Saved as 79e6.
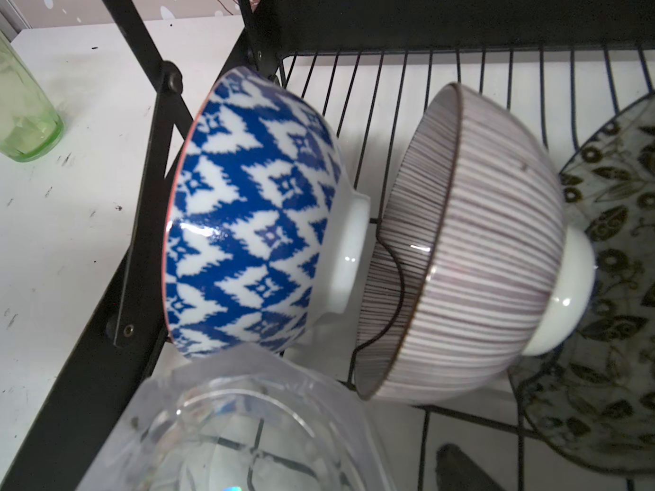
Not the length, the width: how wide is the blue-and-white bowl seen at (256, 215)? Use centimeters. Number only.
4.9
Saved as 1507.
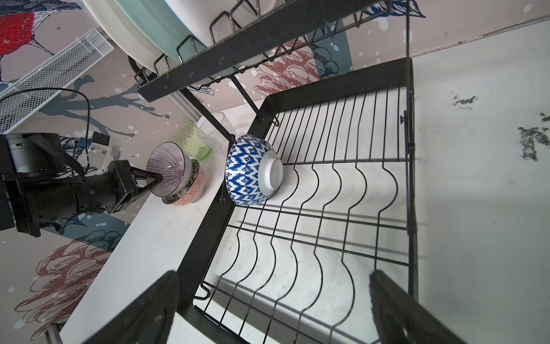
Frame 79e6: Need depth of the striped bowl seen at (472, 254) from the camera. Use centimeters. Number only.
7.7
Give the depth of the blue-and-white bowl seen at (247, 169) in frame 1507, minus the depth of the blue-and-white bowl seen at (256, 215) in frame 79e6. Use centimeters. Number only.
18.9
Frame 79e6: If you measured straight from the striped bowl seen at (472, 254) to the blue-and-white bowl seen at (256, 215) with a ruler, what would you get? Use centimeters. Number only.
5.7
